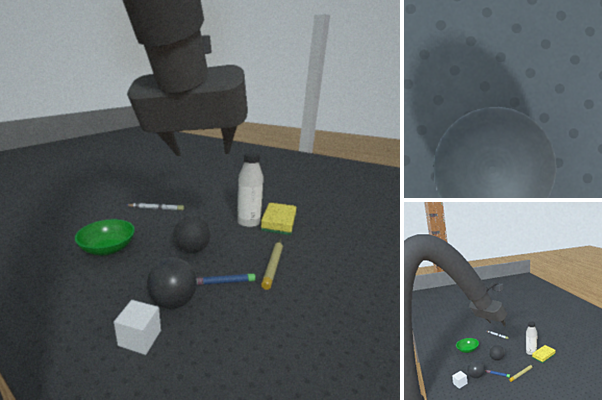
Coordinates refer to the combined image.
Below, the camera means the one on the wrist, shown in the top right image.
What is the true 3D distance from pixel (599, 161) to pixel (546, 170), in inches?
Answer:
2.5 in
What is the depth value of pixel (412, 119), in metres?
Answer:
0.312 m
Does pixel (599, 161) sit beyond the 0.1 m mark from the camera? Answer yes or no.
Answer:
yes
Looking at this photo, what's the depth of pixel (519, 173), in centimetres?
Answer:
24.5 cm
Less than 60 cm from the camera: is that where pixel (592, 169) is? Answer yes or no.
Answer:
yes
